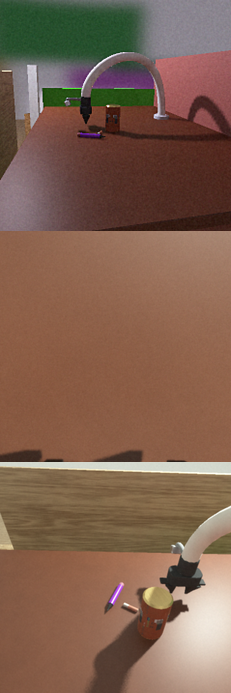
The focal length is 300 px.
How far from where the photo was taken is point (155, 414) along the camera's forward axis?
124mm

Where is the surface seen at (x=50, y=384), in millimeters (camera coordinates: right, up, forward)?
(-26, -15, 115)

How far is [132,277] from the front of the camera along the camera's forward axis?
0.104 metres

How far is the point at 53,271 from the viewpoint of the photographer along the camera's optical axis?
0.100 m

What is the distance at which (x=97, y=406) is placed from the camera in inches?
4.75

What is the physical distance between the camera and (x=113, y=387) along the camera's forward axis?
118 millimetres

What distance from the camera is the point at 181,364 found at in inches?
4.63

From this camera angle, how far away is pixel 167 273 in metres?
0.105

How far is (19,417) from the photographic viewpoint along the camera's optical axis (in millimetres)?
119

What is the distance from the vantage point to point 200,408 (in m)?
0.126
